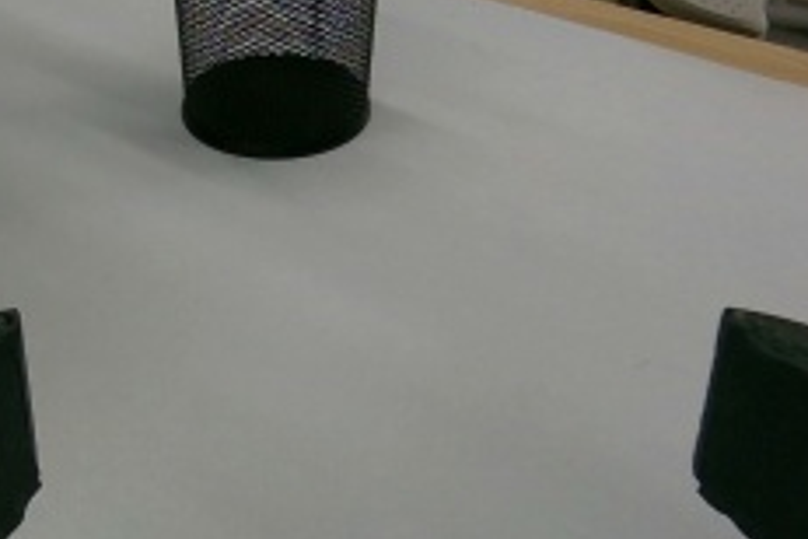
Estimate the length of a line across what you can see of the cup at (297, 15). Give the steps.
Actual size ≈ 7.5 cm
Endpoints: (176, 15), (372, 15)
Size in the image = 372 − 176 = 196 px
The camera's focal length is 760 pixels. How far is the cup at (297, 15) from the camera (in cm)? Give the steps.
Depth = focal length × actual size / size in the image = 760 × 7.5 / 196 = 29.1 cm
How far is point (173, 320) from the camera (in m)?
0.239
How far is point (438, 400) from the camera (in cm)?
21.5
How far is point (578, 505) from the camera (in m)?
0.190
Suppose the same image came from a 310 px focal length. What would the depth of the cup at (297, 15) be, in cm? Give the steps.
Depth = focal length × actual size / size in the image = 310 × 7.5 / 196 = 11.9 cm
